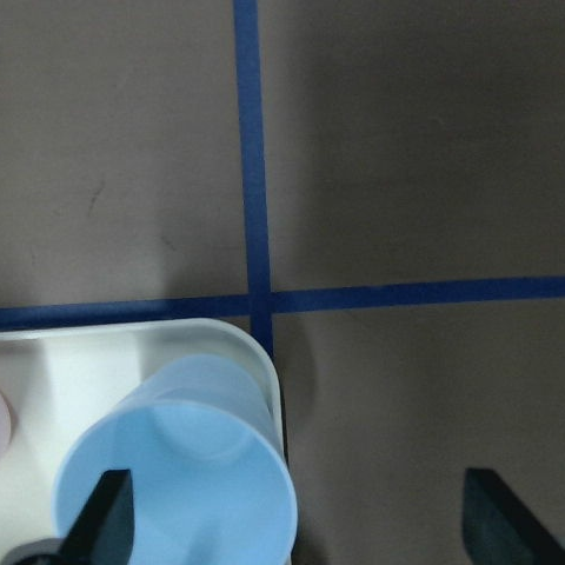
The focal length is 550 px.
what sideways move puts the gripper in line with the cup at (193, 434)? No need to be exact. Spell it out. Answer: left four centimetres
